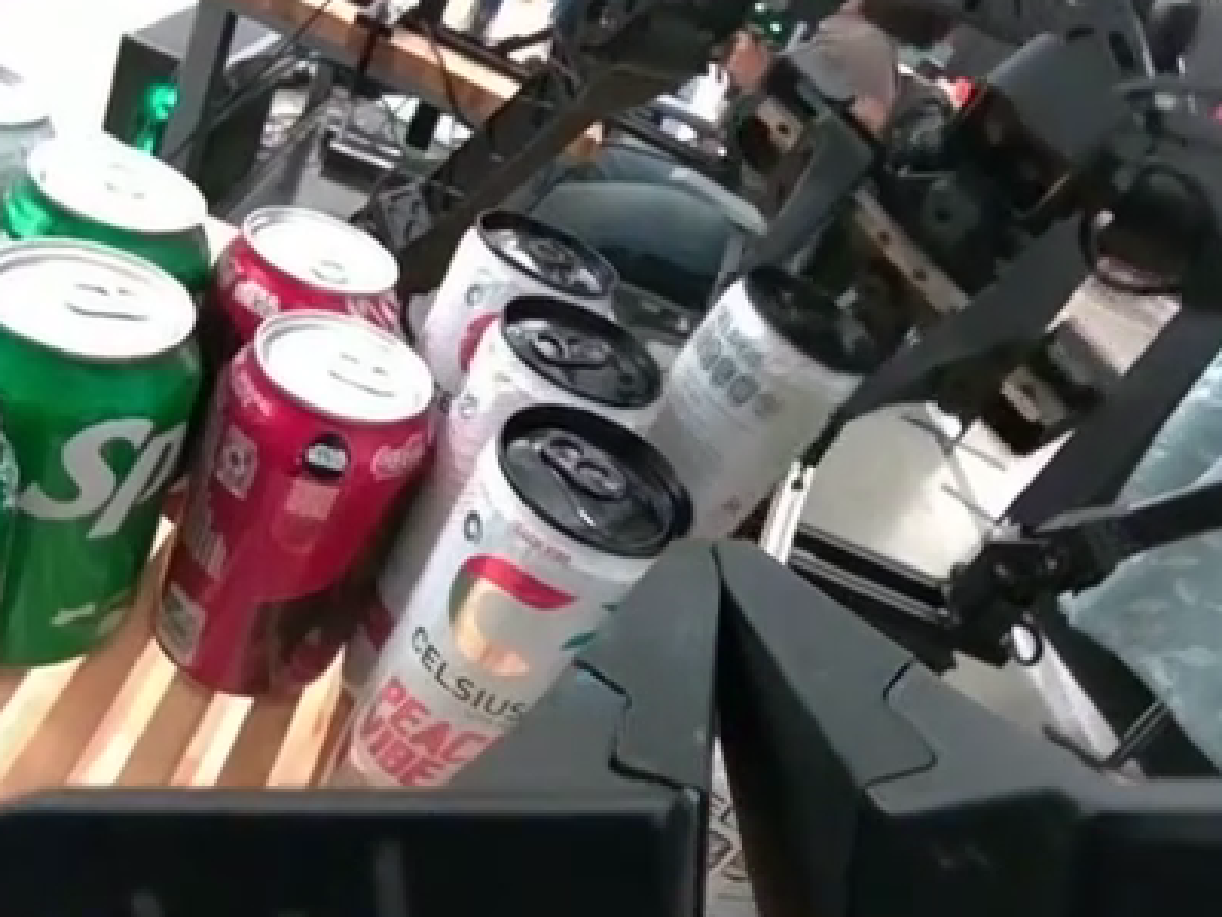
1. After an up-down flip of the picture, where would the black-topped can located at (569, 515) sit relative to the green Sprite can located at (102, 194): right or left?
right
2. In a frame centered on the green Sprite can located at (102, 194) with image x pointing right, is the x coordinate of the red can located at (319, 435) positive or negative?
positive
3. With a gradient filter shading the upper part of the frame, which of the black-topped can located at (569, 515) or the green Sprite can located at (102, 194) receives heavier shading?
the green Sprite can
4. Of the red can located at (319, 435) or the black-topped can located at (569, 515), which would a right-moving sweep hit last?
the black-topped can
